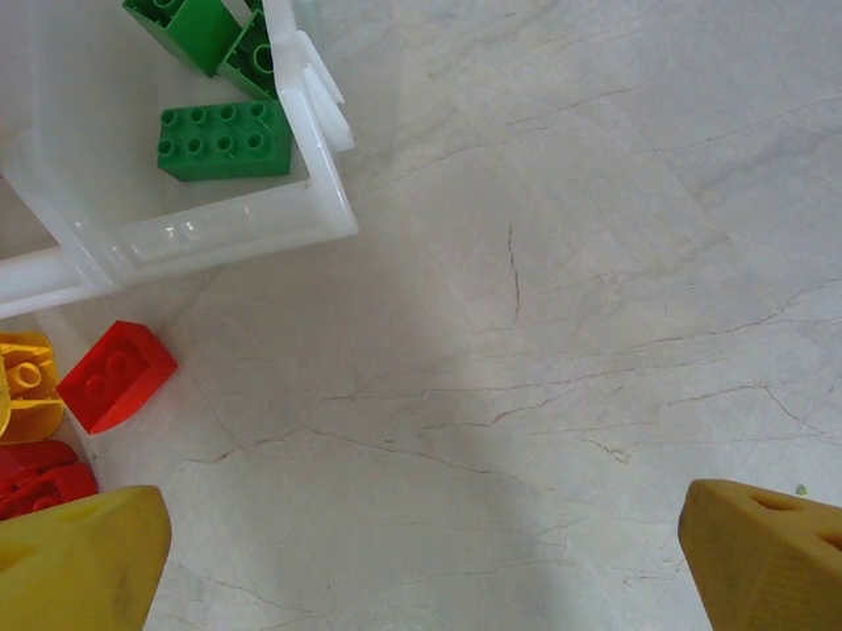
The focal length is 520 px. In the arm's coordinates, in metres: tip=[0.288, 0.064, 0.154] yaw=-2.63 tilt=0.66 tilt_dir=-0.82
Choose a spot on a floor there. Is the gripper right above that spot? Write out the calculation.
Floor there: at (442, 420)
Where the gripper would land: (478, 450)
Offset right in the picture ≈ -0.016 m
Offset up in the picture ≈ 0.014 m
Picture right, in the arm's axes = (cos(yaw), sin(yaw)) = (cos(-2.63), sin(-2.63)) = (-0.872, -0.490)
Picture up, in the arm's axes = (-sin(yaw), cos(yaw)) = (0.490, -0.872)
Move = offset right × picture right + offset up × picture up = -0.016 × (-0.872, -0.490) + 0.014 × (0.490, -0.872) = (0.021, -0.004) m
Target = tip + move = (0.288, 0.064) + (0.021, -0.004) = (0.309, 0.060) m
Distance to move = √(0.021² + (-0.004)²) = 0.021 m
Lined up (within 0.02 m)? 0.021 ≥ 0.02, so no
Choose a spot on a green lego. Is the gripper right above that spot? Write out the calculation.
Green lego: at (232, 138)
Where the gripper would land: (478, 450)
Offset right in the picture ≈ -0.113 m
Offset up in the picture ≈ 0.148 m
Picture right, in the arm's axes = (cos(yaw), sin(yaw)) = (cos(-2.63), sin(-2.63)) = (-0.872, -0.490)
Picture up, in the arm's axes = (-sin(yaw), cos(yaw)) = (0.490, -0.872)
Move = offset right × picture right + offset up × picture up = -0.113 × (-0.872, -0.490) + 0.148 × (0.490, -0.872) = (0.171, -0.074) m
Target = tip + move = (0.288, 0.064) + (0.171, -0.074) = (0.459, -0.010) m
Distance to move = √(0.171² + (-0.074)²) = 0.186 m
Lined up (within 0.02 m)? 0.186 ≥ 0.02, so no
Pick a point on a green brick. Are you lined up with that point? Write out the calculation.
Green brick: at (246, 65)
Where the gripper would land: (478, 450)
Offset right in the picture ≈ -0.109 m
Offset up in the picture ≈ 0.188 m
Picture right, in the arm's axes = (cos(yaw), sin(yaw)) = (cos(-2.63), sin(-2.63)) = (-0.872, -0.490)
Picture up, in the arm's axes = (-sin(yaw), cos(yaw)) = (0.490, -0.872)
Move = offset right × picture right + offset up × picture up = -0.109 × (-0.872, -0.490) + 0.188 × (0.490, -0.872) = (0.187, -0.111) m
Target = tip + move = (0.288, 0.064) + (0.187, -0.111) = (0.475, -0.047) m
Distance to move = √(0.187² + (-0.111)²) = 0.217 m
Lined up (within 0.02 m)? 0.217 ≥ 0.02, so no
